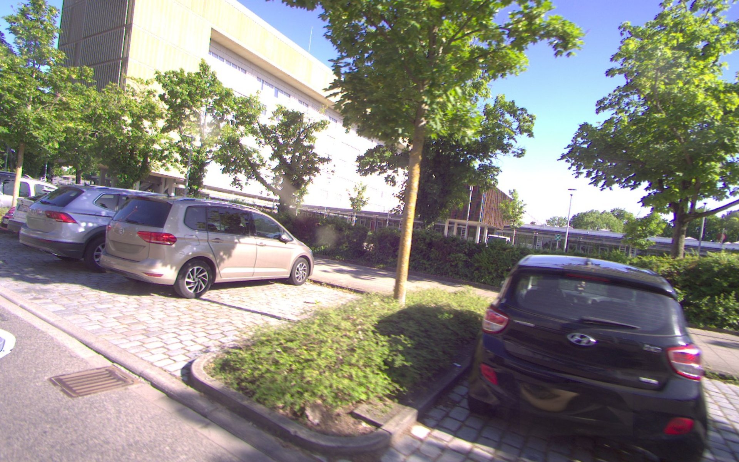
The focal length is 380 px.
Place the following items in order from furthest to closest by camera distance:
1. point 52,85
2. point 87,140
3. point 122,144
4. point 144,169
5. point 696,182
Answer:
point 144,169 → point 87,140 → point 122,144 → point 52,85 → point 696,182

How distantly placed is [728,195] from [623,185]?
2.35 meters

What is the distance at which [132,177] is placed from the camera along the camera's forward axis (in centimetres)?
2601

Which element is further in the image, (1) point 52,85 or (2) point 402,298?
(1) point 52,85

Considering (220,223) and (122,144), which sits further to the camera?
(122,144)

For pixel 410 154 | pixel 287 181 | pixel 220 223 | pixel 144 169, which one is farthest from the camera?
pixel 144 169

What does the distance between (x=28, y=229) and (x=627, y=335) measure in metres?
9.47

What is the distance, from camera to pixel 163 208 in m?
6.13

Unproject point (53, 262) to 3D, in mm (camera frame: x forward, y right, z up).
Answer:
(7895, -6602, -427)

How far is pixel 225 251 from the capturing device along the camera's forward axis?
22.4ft

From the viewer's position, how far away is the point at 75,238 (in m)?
7.08

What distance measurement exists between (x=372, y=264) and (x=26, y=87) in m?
11.7

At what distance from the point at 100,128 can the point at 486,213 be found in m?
36.7

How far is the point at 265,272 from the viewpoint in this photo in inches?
305

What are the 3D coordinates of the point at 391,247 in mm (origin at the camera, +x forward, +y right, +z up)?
(13903, 741, -228)

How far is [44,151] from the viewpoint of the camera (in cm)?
1277

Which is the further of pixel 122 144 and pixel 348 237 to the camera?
pixel 122 144

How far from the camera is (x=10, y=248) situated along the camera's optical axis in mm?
8832

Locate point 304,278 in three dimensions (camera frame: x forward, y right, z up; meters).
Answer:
(8.96, -1.58, -0.84)

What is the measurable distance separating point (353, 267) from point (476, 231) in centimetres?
3452

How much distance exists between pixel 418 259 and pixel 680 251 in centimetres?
746

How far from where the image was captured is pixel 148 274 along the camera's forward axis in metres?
5.87

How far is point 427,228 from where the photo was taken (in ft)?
47.8
